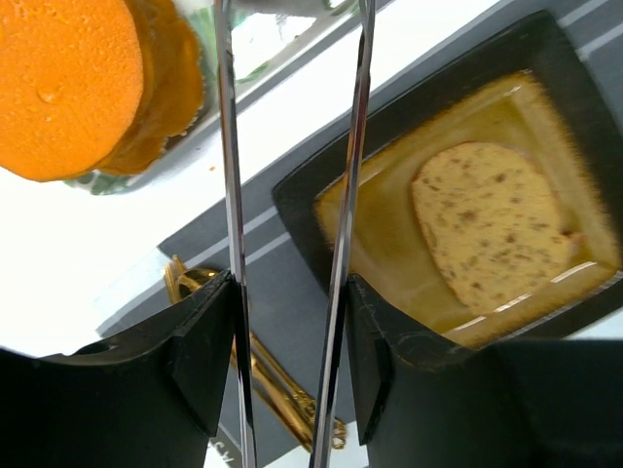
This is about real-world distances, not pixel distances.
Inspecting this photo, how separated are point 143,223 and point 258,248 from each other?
93 millimetres

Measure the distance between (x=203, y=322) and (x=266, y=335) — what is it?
21.7cm

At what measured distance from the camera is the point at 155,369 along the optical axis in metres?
0.070

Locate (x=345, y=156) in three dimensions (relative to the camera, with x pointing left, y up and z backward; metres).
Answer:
(-0.026, 0.051, -0.242)

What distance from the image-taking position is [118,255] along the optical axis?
12.10 inches

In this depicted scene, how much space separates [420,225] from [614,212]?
121 mm

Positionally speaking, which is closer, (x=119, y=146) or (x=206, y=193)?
(x=119, y=146)

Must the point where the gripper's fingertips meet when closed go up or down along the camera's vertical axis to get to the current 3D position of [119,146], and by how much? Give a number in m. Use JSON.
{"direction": "up", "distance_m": 0.062}

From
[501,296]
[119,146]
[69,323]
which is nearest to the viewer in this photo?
[119,146]

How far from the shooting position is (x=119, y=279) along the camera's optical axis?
30.8cm

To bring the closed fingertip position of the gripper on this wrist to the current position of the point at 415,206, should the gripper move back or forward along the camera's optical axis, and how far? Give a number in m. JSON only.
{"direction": "forward", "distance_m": 0.089}

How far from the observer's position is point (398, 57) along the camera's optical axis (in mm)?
238

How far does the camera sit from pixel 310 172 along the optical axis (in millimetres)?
247

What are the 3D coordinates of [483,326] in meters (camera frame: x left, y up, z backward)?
(-0.130, -0.064, -0.276)

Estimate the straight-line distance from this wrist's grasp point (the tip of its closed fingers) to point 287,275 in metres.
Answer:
0.143

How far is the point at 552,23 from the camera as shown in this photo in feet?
0.672

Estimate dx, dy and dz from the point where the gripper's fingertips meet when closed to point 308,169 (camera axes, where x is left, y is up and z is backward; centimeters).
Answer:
(-0.8, 6.1, -9.7)

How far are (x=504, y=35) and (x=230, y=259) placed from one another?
0.226m

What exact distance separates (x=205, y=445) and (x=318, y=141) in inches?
7.70

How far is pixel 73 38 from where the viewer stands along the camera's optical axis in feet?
0.559

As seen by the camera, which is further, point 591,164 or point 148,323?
point 591,164

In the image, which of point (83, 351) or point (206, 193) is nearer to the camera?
point (83, 351)

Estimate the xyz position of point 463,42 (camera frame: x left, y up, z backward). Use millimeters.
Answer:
(-95, 116, -226)

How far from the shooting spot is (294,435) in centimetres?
33.7

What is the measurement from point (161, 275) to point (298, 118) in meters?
0.161

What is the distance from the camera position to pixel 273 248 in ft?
0.938

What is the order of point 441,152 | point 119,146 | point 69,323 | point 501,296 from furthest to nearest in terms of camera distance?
point 69,323 > point 501,296 > point 441,152 > point 119,146
